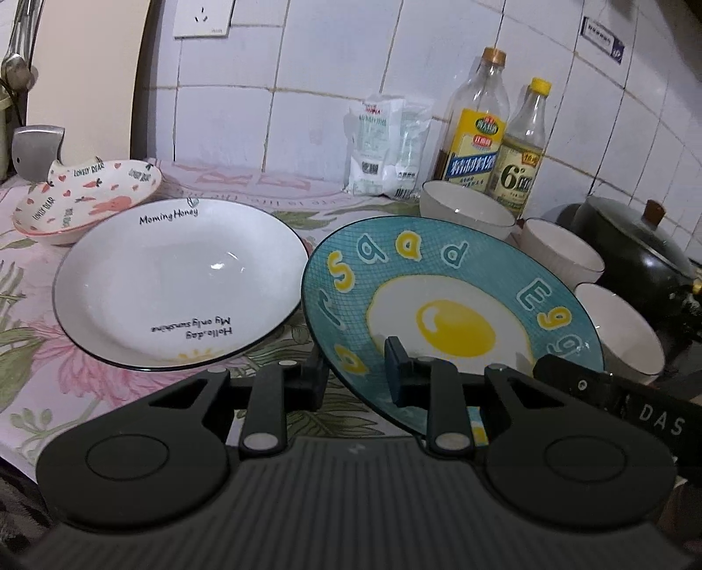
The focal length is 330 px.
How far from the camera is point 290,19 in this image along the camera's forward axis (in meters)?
0.345

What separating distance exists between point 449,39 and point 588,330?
0.419m

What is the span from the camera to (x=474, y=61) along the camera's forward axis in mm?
390

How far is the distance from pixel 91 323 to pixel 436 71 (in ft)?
1.629

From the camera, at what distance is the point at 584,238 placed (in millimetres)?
404

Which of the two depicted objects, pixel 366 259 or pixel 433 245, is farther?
pixel 433 245

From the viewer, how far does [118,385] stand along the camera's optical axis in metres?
0.158

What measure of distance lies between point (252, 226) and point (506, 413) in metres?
0.249

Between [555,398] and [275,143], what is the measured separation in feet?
1.553

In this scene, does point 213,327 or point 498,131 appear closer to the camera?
point 213,327

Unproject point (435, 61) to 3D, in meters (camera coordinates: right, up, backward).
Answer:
(0.118, 0.302, -0.392)

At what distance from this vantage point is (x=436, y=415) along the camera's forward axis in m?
0.070

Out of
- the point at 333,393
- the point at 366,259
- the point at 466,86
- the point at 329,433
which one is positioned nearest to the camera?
the point at 329,433

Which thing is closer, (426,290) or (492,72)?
(426,290)

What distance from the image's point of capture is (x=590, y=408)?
0.202 ft

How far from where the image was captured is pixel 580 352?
17.5cm

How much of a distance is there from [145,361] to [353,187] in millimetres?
363

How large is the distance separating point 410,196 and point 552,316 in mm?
306

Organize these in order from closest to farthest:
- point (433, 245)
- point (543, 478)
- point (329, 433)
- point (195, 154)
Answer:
point (543, 478)
point (329, 433)
point (433, 245)
point (195, 154)

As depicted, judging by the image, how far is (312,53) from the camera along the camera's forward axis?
14.89 inches

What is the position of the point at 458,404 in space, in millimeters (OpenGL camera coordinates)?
(26, -33, -74)

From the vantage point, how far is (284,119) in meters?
0.433

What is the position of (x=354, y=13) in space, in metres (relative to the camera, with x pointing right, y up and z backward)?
(0.000, 0.351, -0.346)
